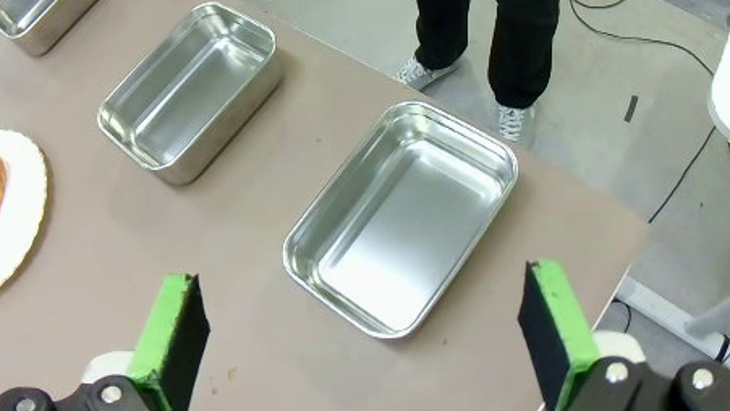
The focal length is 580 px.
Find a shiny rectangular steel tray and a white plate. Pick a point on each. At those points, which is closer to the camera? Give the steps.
Shiny rectangular steel tray: pixel (390, 230), depth ≈ 50.5 cm
White plate: pixel (16, 224), depth ≈ 58.3 cm
Comparison: 50.5 < 58.3
Closer: shiny rectangular steel tray
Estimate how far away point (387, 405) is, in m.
0.427
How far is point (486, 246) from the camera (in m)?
0.477
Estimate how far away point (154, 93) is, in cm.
62.4
